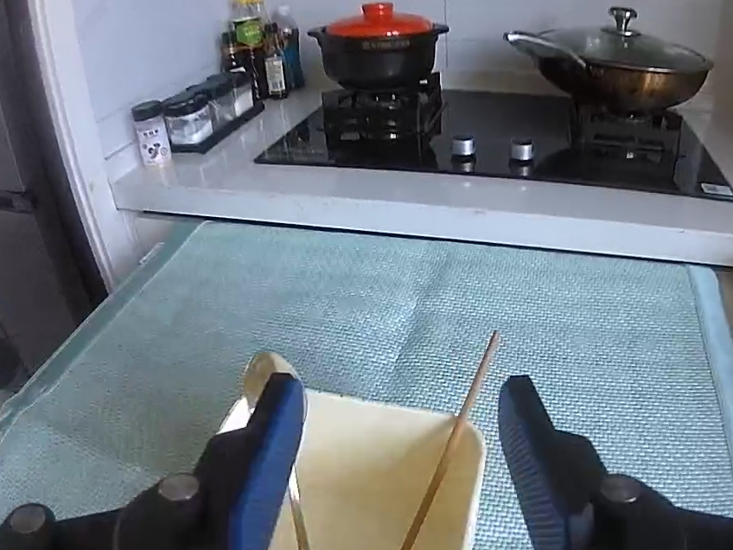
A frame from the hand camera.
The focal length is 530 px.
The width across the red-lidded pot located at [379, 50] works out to 21.5 centimetres.
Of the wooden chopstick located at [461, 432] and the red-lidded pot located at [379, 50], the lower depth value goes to the wooden chopstick.
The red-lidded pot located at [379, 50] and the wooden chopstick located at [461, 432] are 70.6 centimetres apart.
